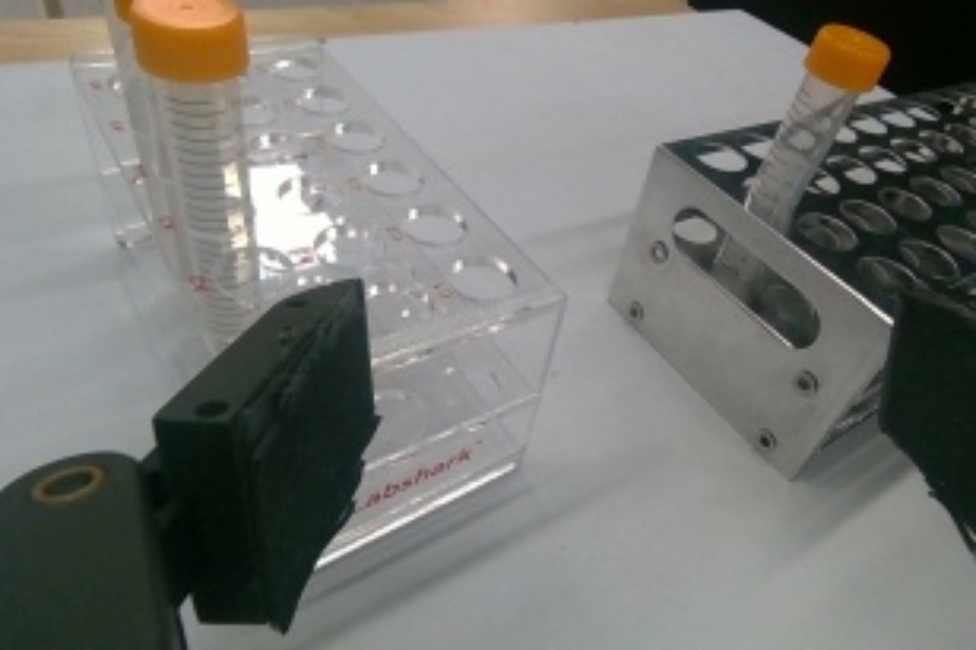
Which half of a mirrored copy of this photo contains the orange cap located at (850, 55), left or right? left
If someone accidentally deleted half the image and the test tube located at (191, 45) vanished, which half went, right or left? left
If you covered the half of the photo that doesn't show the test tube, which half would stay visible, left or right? left
